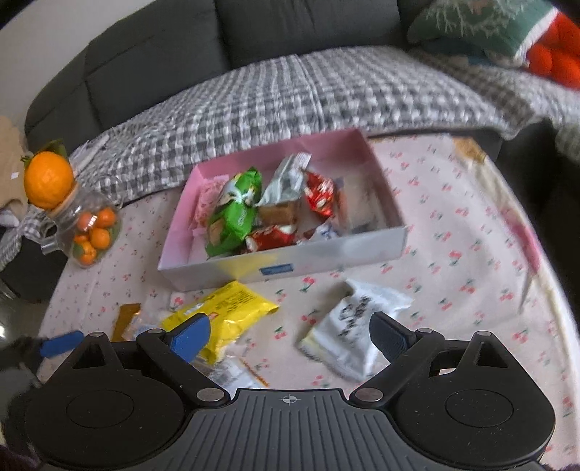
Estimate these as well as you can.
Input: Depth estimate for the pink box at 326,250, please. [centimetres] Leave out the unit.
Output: 23.9
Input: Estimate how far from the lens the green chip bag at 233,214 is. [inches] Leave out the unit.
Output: 11.0
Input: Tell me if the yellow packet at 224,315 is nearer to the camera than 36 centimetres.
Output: yes
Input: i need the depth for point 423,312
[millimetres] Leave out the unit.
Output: 213
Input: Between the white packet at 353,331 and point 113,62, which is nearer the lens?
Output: white packet at 353,331
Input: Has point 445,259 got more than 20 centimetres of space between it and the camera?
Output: yes
